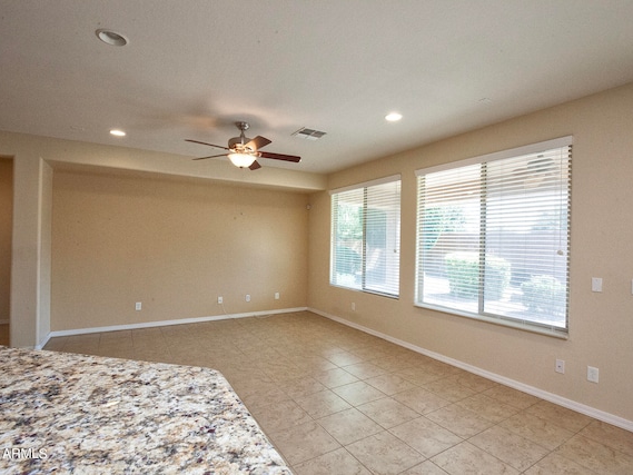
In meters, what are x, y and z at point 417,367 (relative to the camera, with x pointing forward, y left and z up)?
(3.79, -1.18, -1.51)

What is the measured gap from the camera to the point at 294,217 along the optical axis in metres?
6.83

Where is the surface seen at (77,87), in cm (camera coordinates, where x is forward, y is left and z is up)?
(285, 205, 129)

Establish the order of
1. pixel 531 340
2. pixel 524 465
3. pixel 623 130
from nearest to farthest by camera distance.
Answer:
pixel 524 465 < pixel 623 130 < pixel 531 340

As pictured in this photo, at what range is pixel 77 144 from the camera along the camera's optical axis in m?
4.38

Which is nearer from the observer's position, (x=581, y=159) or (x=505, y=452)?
(x=505, y=452)

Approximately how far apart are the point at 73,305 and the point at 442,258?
536cm

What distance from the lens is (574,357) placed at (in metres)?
2.84

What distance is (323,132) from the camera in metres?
3.94

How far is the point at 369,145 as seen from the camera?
14.5ft

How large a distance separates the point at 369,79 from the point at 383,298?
3.25m

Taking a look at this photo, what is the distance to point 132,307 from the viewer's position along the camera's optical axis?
5.37 meters

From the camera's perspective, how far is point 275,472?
2.17ft

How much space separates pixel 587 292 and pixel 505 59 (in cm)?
206

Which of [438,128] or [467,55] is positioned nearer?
[467,55]

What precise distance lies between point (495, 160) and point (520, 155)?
26cm

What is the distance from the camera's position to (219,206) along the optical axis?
605 cm

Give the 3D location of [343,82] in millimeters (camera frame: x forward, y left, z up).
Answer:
(2703, -222, 1276)

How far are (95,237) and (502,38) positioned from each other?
5.67m

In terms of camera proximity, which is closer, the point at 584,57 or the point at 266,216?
the point at 584,57

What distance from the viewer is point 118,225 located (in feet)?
17.3

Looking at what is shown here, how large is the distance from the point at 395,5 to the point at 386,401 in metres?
3.05

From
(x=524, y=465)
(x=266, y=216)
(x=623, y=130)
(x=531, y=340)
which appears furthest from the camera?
(x=266, y=216)
